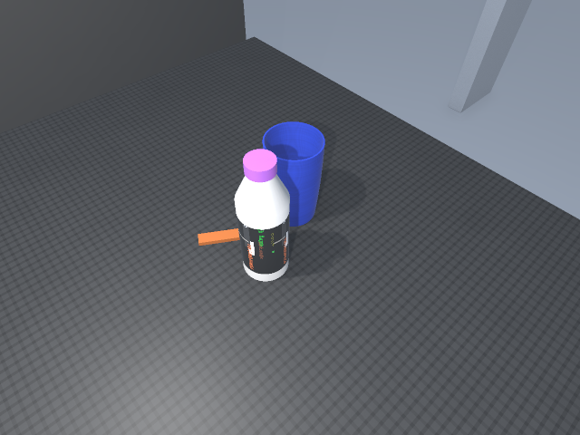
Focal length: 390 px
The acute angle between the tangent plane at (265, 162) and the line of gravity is 90°.
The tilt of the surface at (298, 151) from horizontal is 89°.
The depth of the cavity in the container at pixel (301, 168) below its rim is 11 cm.
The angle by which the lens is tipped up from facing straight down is 40°.
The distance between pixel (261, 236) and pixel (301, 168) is 9 cm.
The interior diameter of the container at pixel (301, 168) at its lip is 7 cm.
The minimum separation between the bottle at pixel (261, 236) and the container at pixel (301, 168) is 3 cm.
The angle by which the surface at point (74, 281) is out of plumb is 90°.
